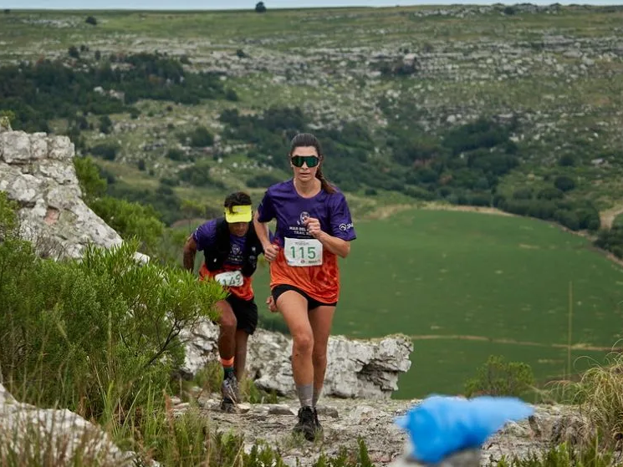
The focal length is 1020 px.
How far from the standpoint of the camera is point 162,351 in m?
7.87

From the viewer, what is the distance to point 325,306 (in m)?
7.48

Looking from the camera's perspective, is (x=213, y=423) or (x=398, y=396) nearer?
(x=213, y=423)

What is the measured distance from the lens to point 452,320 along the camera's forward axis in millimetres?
67987

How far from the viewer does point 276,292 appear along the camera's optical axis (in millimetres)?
7445

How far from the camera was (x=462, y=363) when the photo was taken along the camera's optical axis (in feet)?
181

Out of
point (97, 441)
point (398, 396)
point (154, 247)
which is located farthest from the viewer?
point (398, 396)

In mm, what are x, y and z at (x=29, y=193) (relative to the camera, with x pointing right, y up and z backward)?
(-4662, 664, -16641)

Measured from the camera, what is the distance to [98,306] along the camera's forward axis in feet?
23.2

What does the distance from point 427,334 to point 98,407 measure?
58582 mm

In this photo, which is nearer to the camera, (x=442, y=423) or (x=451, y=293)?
(x=442, y=423)

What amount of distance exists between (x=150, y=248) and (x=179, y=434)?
14781mm

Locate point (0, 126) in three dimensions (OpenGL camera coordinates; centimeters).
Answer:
(-570, 196, -1840)

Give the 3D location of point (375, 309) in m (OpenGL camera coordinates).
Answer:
(4.33, -5.13, -68.66)

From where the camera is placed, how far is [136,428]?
5.87m

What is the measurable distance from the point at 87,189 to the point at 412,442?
66.1 feet

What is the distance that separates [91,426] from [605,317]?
206 ft

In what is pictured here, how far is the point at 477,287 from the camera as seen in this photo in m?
76.2

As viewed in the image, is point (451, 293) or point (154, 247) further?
point (451, 293)

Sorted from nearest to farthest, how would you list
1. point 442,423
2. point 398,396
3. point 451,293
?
1. point 442,423
2. point 398,396
3. point 451,293

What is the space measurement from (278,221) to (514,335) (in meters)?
57.8

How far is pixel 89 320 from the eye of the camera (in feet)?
23.4

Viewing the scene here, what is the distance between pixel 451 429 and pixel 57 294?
4807 millimetres
